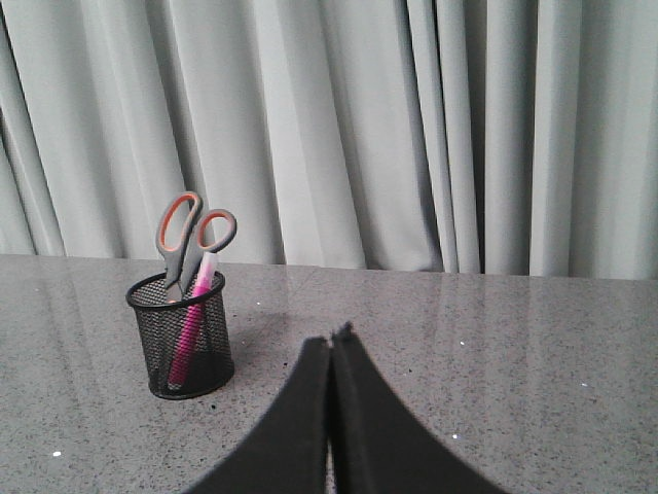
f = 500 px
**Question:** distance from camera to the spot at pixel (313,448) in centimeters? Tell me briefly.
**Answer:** Close to 7.0 cm.

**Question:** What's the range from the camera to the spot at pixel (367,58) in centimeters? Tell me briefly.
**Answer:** 69.5 cm.

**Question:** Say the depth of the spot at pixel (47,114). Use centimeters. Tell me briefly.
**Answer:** Close to 81.9 cm.

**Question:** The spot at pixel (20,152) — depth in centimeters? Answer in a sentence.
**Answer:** I'd say 86.3 cm.

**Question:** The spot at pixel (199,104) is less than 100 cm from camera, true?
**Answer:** Yes

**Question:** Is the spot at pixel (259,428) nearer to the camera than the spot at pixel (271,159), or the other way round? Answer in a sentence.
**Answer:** I'd say the spot at pixel (259,428).

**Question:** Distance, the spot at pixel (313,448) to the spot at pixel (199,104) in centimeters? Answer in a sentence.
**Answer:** They're about 72.7 cm apart.

